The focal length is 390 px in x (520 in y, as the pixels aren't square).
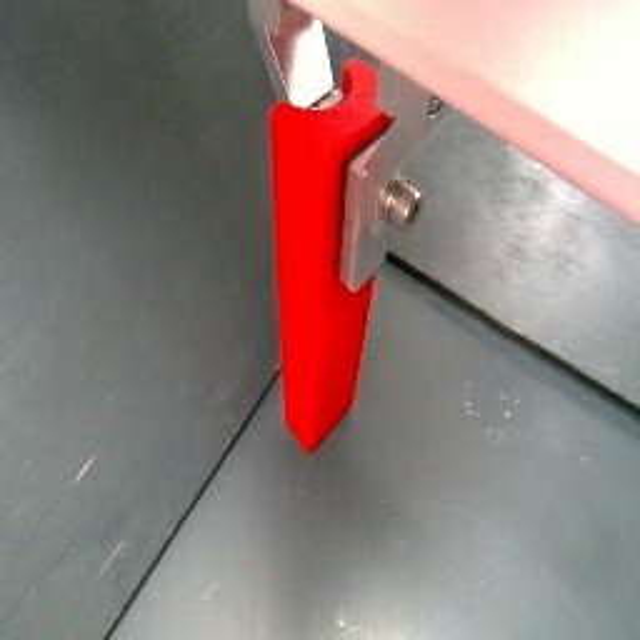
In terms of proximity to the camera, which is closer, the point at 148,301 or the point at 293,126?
the point at 293,126

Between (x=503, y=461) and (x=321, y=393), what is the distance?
0.392 ft

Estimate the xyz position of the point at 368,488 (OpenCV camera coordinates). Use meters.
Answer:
(0.032, 0.071, 0.222)

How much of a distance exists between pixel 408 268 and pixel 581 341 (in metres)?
0.117

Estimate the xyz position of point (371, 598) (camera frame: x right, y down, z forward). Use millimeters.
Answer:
(30, 105, 197)

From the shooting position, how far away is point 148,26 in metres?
0.198

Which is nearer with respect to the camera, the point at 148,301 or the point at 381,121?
the point at 381,121

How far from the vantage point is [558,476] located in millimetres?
229

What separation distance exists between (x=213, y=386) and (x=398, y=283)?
0.147m

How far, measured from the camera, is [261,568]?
0.202m

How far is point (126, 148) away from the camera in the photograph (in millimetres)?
190

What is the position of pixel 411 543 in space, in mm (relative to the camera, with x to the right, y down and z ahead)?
(53, 89, 210)

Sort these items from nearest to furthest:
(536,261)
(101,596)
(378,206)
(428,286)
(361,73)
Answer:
(378,206) < (361,73) < (101,596) < (536,261) < (428,286)

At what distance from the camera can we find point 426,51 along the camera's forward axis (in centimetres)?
7.7

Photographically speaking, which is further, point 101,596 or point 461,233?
point 461,233

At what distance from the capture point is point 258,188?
0.784 ft

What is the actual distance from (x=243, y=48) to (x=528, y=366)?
0.239 meters

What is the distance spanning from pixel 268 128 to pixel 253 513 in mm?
172

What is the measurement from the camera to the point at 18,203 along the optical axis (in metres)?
0.162

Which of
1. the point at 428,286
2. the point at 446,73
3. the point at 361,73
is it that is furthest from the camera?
the point at 428,286

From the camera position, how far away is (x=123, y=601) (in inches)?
7.27

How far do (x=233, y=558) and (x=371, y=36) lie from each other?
0.628 ft

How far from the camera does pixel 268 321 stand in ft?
0.791
